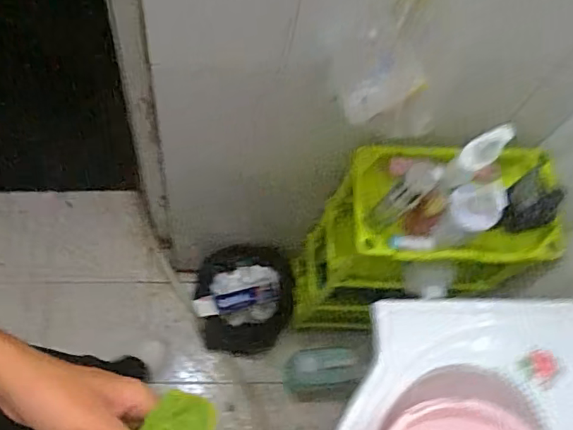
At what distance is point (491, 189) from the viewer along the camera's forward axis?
0.895 meters

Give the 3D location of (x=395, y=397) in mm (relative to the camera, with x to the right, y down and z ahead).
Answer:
(154, 269, 788)

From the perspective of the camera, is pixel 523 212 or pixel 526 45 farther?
pixel 523 212

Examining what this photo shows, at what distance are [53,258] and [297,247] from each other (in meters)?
0.746

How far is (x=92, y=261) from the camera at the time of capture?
154.4cm

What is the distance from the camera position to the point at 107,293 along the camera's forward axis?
151.8cm

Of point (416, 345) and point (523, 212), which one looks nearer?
point (416, 345)

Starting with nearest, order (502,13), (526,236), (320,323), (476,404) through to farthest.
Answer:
(476,404) < (502,13) < (526,236) < (320,323)

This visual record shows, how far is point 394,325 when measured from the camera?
32.19 inches

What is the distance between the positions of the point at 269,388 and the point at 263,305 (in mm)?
249

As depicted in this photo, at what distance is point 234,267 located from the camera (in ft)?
4.774

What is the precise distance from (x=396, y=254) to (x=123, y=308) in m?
0.879

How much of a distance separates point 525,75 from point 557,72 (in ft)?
0.136

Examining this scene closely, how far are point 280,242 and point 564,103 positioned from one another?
65.7cm

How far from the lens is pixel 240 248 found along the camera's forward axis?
1.437 m

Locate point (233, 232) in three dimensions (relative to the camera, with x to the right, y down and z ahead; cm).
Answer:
(-14.6, 5.3, 142.2)

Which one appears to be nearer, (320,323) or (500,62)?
(500,62)

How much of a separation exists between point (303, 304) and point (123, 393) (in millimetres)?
1054

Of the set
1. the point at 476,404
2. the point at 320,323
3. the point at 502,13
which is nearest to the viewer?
the point at 476,404

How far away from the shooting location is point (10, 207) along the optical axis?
1562 millimetres

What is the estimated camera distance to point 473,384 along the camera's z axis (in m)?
0.809

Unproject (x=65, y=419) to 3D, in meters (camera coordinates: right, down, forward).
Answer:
(-0.140, 0.129, 0.307)

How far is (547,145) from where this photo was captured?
101.5 cm
